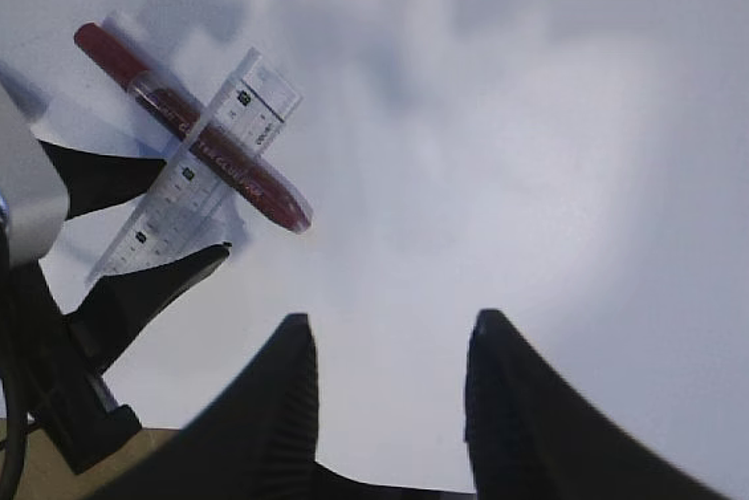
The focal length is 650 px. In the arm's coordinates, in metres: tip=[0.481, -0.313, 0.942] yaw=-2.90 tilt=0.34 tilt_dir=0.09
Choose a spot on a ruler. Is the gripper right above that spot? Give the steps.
Ruler: at (186, 179)
Spot straight below the gripper: (507, 128)
Error right in the picture ≈ -0.140 m
Error up in the picture ≈ -0.034 m
Picture right, in the arm's axes = (cos(yaw), sin(yaw)) = (cos(-2.90), sin(-2.90)) = (-0.971, -0.239)
Picture up, in the arm's axes = (-sin(yaw), cos(yaw)) = (0.239, -0.971)
Move = error right * picture right + error up * picture up = -0.140 * (-0.971, -0.239) + (-0.034) * (0.239, -0.971) = (0.128, 0.066) m
New position = tip + move = (0.481, -0.313) + (0.128, 0.066) = (0.609, -0.247) m
Length of the move = sqrt(0.128^2 + 0.066^2) = 0.144 m
Lined up (within 0.02 m)? 0.144 >= 0.02, so no
